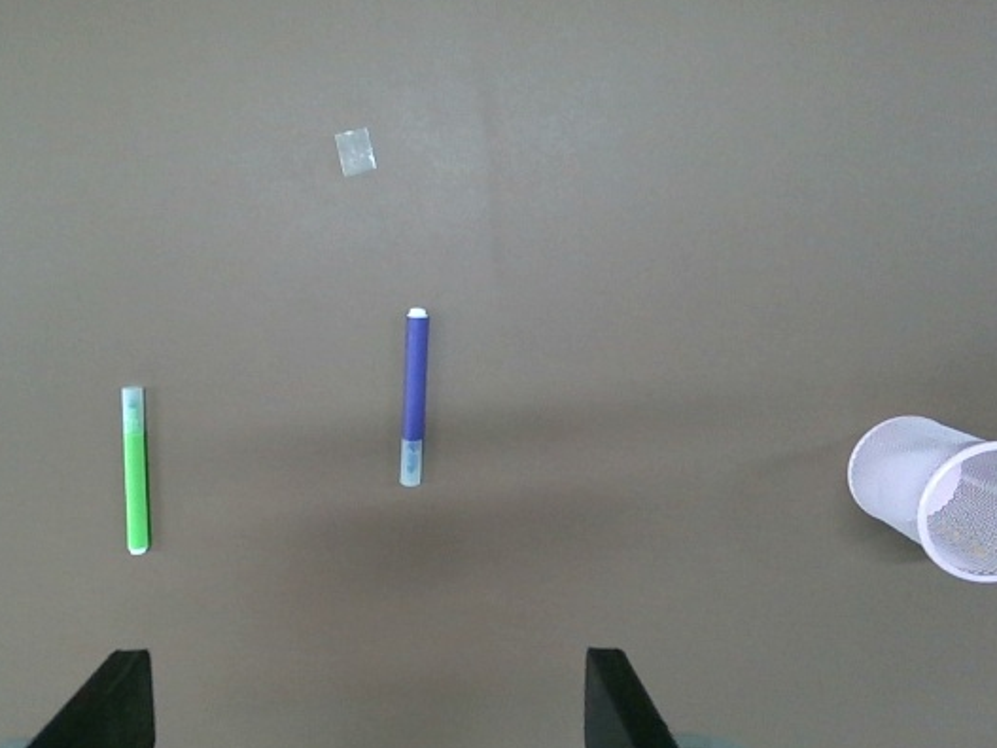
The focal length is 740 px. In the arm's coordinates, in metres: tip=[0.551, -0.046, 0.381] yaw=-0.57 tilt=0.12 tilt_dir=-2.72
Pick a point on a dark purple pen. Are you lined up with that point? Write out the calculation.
Dark purple pen: at (411, 398)
Going straight down, the gripper lands at: (436, 374)
Gap right in the image ≈ -0.019 m
Gap up in the image ≈ -0.017 m
Image right, in the arm's axes = (cos(yaw), sin(yaw)) = (cos(-0.57), sin(-0.57)) = (0.842, -0.540)
Image up, in the arm's axes = (-sin(yaw), cos(yaw)) = (0.540, 0.842)
Move = gap right × image right + gap up × image up = -0.019 × (0.842, -0.540) + (-0.017) × (0.540, 0.842) = (-0.025, -0.004) m
Goal = tip + move = (0.551, -0.046) + (-0.025, -0.004) = (0.526, -0.050) m
Distance to move = √((-0.025)² + (-0.004)²) = 0.025 m
Lined up (within 0.02 m)? 0.025 ≥ 0.02, so no
